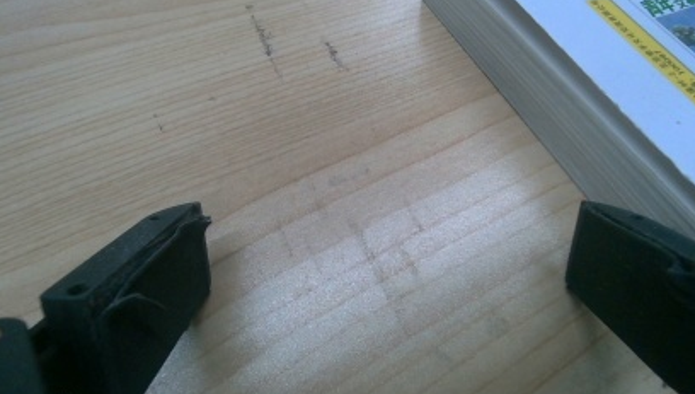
The point at [450, 234] has a depth from the camera of 104 mm.
Taking depth into account, the point at [450, 234] and the point at [319, 357] are 48 mm apart.
The point at [319, 357] has a depth from the camera of 91 mm.
In the real scene, the point at [261, 137] and the point at [663, 347] are separated by 109 mm, point to point.
The point at [261, 137] is at a depth of 118 mm.
The vector from the point at [206, 377] to the point at [440, 382] has a length of 56 mm.
The distance between the lens and the point at [206, 377] is 89 mm.
The distance from the camera to the point at [663, 347] is 65 mm.
